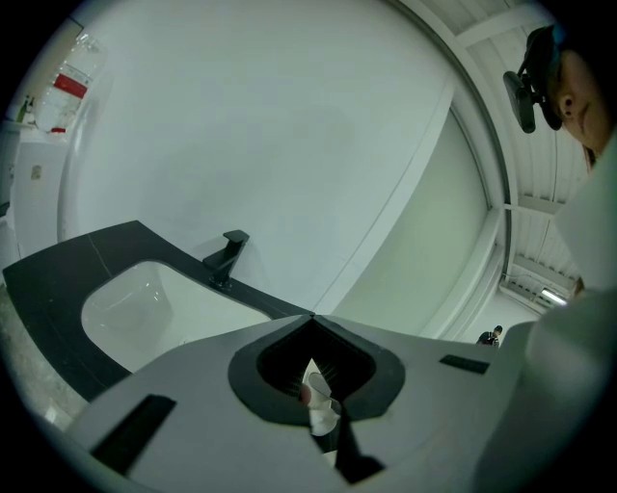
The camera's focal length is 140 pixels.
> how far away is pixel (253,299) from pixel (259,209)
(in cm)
29.2 cm
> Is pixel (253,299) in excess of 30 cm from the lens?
yes
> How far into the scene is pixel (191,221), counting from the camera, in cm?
38.2 cm
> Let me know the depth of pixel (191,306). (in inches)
13.5 in
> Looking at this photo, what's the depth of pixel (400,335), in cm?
6.9 cm
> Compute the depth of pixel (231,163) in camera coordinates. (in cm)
36.4 cm
